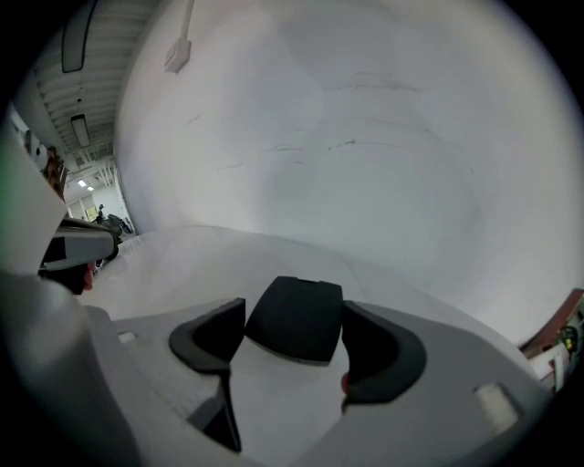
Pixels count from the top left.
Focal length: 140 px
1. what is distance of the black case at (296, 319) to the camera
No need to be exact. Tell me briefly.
In camera coordinates, the black case at (296, 319) has a depth of 10 centimeters.
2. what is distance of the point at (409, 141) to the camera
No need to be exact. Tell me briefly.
In camera coordinates, the point at (409, 141) has a depth of 13 centimeters.
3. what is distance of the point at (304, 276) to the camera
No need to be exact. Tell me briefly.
In camera coordinates, the point at (304, 276) has a depth of 20 centimeters.
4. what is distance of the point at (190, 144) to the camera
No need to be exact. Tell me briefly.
In camera coordinates, the point at (190, 144) has a depth of 29 centimeters.
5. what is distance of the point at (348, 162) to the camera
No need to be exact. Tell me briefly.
In camera coordinates, the point at (348, 162) has a depth of 18 centimeters.
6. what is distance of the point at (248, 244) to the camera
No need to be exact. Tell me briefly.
In camera coordinates, the point at (248, 244) has a depth of 29 centimeters.
